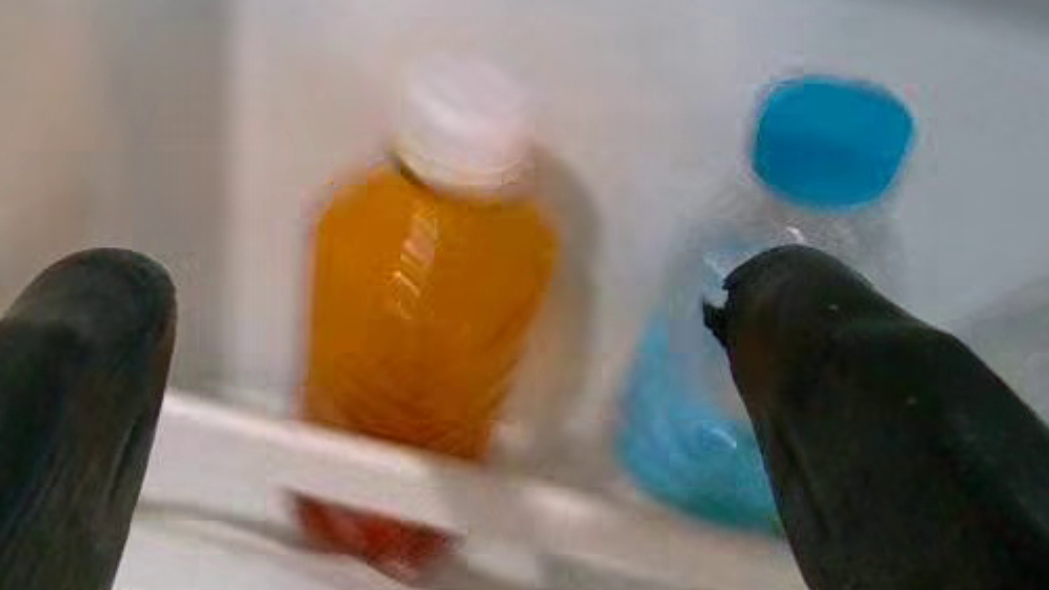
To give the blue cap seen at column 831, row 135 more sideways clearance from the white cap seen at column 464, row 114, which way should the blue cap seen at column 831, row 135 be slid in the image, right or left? Right.
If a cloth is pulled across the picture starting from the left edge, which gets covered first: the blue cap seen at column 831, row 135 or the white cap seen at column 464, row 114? The white cap.
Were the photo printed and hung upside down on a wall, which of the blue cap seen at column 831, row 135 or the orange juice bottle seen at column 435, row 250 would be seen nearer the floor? The blue cap.
